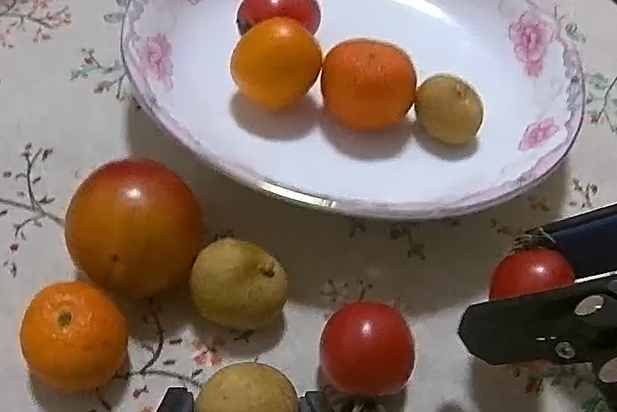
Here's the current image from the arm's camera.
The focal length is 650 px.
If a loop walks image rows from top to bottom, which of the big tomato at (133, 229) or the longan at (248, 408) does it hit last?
the longan

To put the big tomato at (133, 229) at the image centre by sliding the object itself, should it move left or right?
right

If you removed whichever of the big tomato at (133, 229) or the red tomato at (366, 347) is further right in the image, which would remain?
the big tomato

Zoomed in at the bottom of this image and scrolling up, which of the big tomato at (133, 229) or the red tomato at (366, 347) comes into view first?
the red tomato

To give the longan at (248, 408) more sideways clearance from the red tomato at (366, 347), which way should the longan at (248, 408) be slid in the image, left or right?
left

